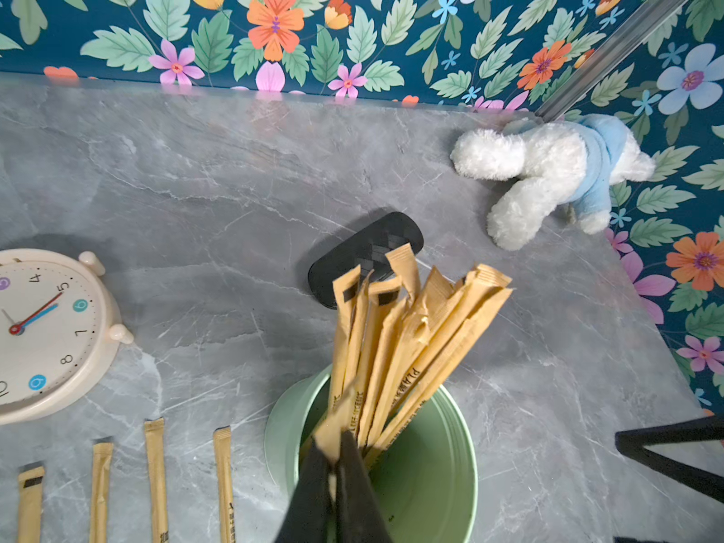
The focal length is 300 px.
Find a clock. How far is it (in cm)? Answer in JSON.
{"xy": [21, 331], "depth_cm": 23.2}
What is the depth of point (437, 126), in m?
0.521
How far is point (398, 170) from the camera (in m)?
0.456
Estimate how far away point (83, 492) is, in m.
0.232
